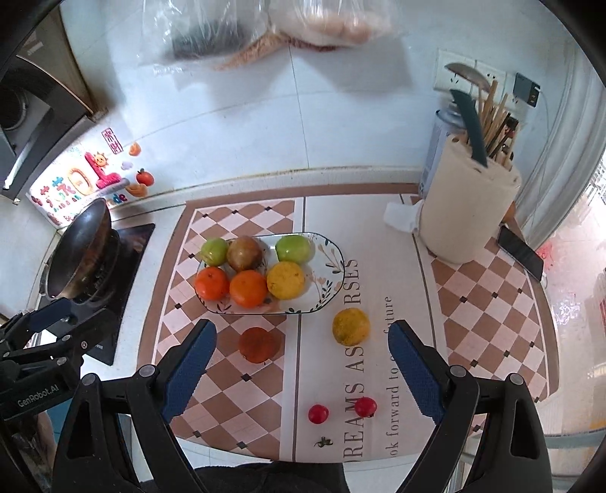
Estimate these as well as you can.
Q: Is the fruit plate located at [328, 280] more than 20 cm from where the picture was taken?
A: yep
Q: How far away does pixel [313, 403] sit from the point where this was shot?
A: approx. 30.6 cm
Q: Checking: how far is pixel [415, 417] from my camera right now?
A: approx. 26.6 cm
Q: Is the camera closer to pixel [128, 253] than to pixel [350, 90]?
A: nope
